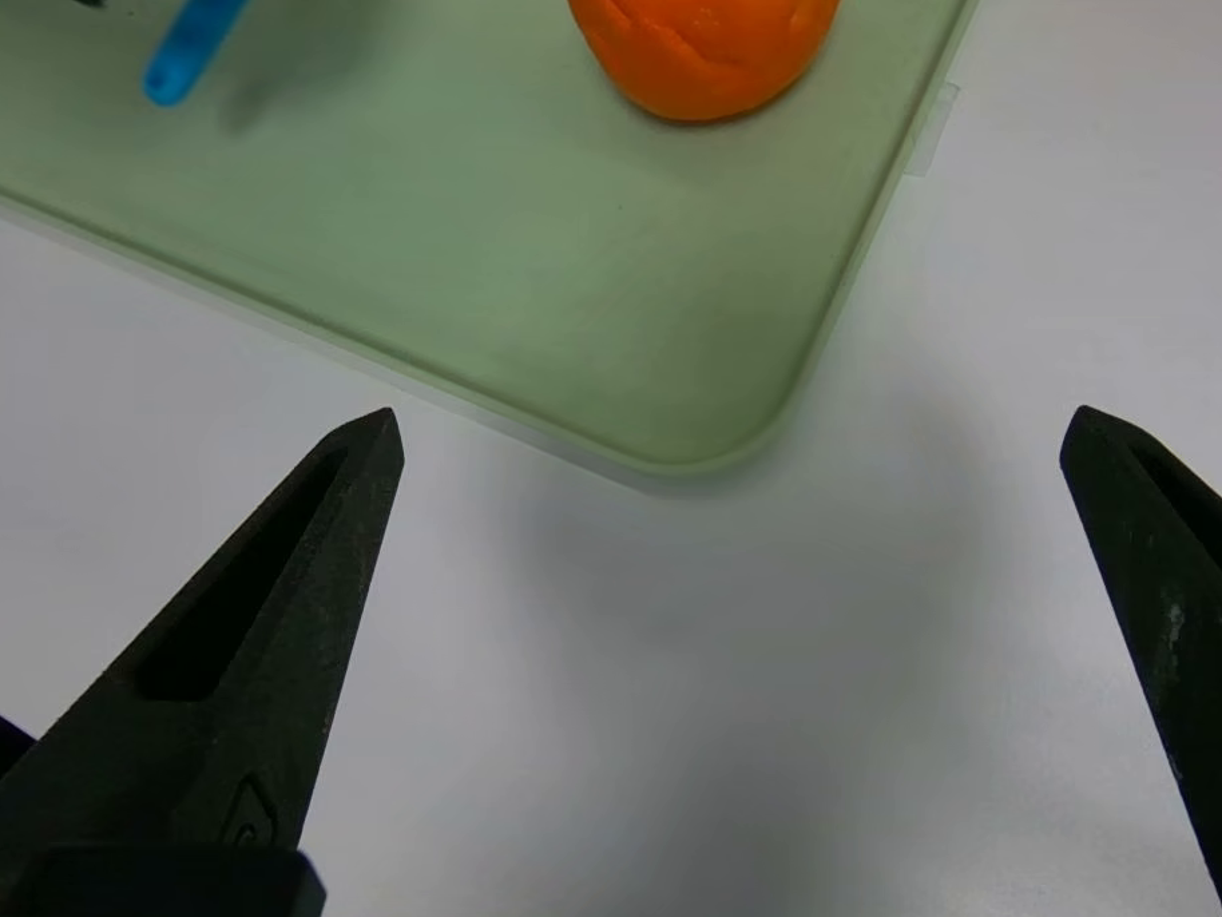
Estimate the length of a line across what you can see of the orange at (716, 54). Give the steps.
True span ≈ 5.8 cm
Endpoints: (594, 54), (814, 54)
Span in pixels = 814 - 594 = 220 px
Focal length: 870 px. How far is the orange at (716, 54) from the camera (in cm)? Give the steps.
Distance from the camera = focal length · true span / span in pixels = 870 · 5.8 / 220 = 22.9 cm
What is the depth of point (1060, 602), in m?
0.208
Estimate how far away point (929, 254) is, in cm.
23.6
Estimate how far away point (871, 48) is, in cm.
25.2
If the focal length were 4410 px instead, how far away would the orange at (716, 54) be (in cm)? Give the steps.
Distance from the camera = focal length · true span / span in pixels = 4410 · 5.8 / 220 = 116.3 cm
